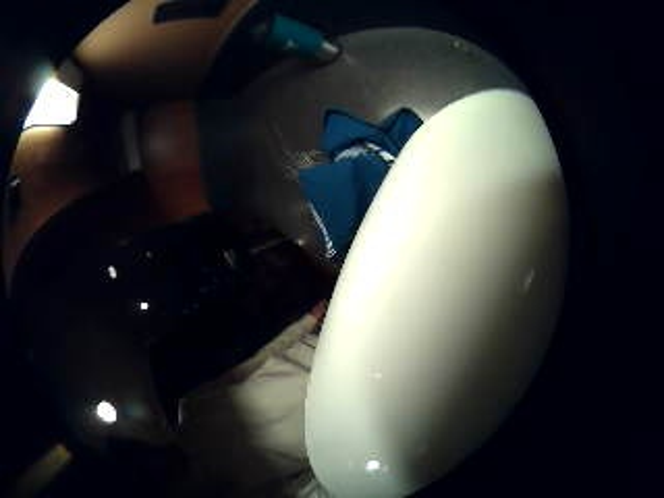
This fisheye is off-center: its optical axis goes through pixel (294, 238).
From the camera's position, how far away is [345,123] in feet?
0.977

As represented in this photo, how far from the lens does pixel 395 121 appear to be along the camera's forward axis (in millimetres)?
218
